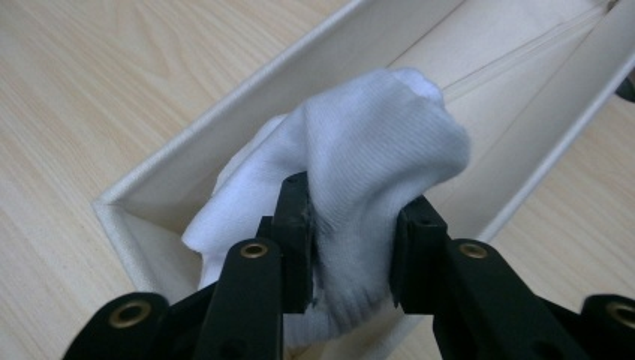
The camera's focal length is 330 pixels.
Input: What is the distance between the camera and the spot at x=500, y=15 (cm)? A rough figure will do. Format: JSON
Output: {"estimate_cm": 26}
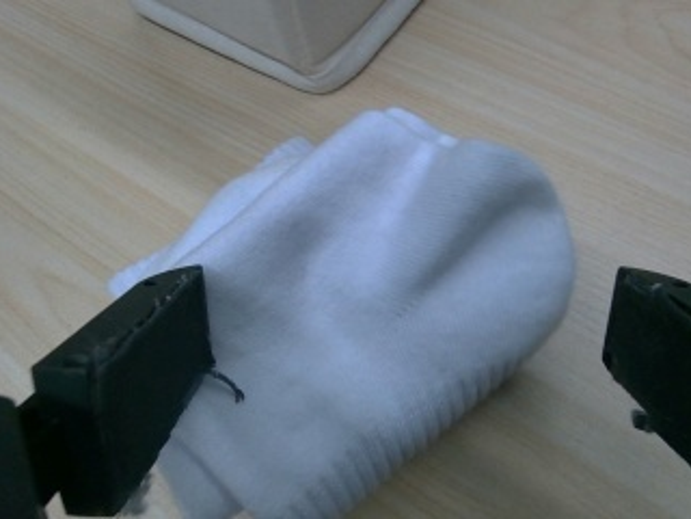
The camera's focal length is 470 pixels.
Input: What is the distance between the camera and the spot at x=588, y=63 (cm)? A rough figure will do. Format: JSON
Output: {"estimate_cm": 16}
